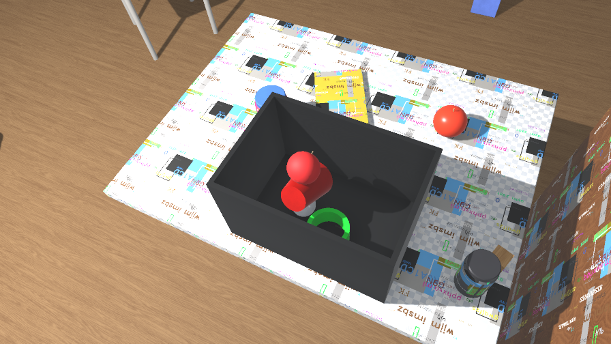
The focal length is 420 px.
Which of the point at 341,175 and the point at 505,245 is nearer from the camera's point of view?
the point at 505,245

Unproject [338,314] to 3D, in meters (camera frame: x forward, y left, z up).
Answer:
(1.586, -0.124, -0.534)

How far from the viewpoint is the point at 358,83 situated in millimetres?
1199

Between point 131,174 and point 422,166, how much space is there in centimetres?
73.6

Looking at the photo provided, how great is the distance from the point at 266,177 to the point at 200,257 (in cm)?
85.5

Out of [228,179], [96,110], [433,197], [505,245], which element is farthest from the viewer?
[96,110]

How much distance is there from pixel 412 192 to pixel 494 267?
24.5 cm

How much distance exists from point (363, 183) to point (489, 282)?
14.26 inches

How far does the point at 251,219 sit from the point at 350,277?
0.756ft

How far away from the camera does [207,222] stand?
1017 millimetres

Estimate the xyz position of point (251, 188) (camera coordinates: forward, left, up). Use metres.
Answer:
(0.985, 0.126, -0.037)

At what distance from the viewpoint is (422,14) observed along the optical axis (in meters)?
2.460

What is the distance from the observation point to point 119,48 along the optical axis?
251.0cm

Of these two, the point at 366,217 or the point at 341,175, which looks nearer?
the point at 366,217

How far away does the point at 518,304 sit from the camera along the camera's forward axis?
1282mm

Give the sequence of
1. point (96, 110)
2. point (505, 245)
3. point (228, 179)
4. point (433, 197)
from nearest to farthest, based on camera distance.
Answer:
1. point (228, 179)
2. point (505, 245)
3. point (433, 197)
4. point (96, 110)

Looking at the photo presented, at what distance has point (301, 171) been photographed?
83.3 cm

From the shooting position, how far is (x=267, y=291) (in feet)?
5.431

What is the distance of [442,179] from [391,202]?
0.469 feet

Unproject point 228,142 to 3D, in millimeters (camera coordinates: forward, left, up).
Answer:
(1142, 206, 78)

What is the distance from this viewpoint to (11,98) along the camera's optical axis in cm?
234.9

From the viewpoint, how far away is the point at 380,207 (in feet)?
3.282

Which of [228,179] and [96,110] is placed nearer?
[228,179]
